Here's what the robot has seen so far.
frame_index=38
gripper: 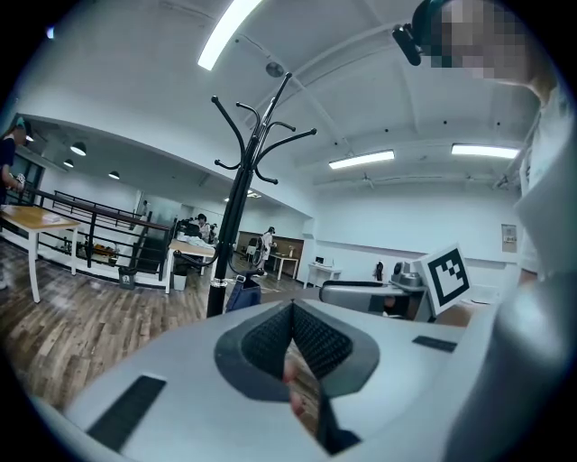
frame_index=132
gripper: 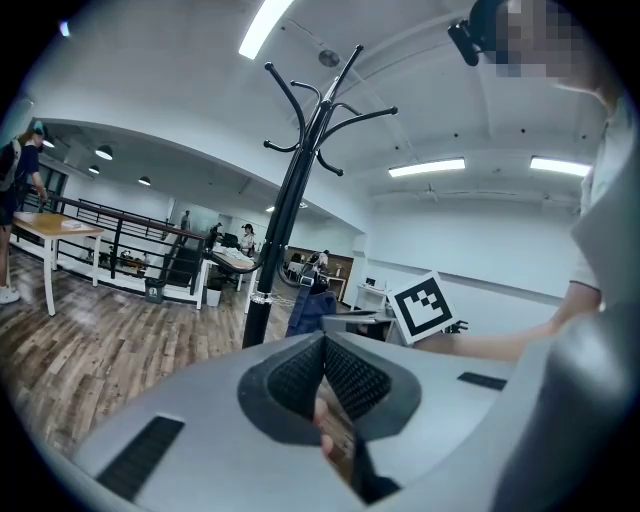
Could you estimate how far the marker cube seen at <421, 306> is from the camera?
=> Roughly 0.14 metres.
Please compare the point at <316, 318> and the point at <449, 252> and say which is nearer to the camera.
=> The point at <316, 318> is nearer.
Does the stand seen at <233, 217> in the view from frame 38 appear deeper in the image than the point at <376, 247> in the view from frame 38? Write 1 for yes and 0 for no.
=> 0
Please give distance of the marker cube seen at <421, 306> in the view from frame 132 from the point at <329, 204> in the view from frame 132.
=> Best guess: 3.12 metres.
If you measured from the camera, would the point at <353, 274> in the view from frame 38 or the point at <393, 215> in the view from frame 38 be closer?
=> the point at <393, 215> in the view from frame 38
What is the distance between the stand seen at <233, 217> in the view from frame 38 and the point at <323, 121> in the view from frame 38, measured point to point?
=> roughly 2.62 metres
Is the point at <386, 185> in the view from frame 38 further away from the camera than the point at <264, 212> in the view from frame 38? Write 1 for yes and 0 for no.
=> 0
